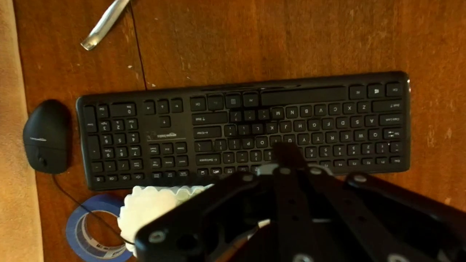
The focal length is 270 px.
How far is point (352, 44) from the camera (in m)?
0.35
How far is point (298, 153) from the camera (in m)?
0.15
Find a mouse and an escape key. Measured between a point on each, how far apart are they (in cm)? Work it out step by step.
Mouse: at (47, 137), depth: about 36.6 cm
Escape key: at (397, 160), depth: about 36.1 cm
Offset in the image plane: about 47.6 cm
Depth offset = 36.6 - 36.1 = 0.5 cm
Distance = sqrt(offset in the image plane^2 + depth offset^2) = sqrt(47.6^2 + 0.5^2) = 47.6 cm
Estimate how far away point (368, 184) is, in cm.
11.5
